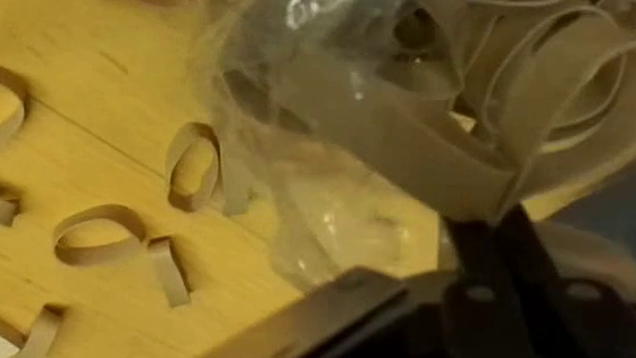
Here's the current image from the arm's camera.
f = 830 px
<question>How far is the point at (309, 318) from me, looking through this camera, in inches? Roughly is fine.</question>
<answer>Roughly 5 inches.</answer>
<question>How far is the point at (177, 34) from me, looking through this camera, in inches? Roughly is fine.</question>
<answer>Roughly 15 inches.</answer>
<question>How far is the point at (149, 105) from me, looking through this camera, in inches? Roughly is fine.</question>
<answer>Roughly 16 inches.</answer>
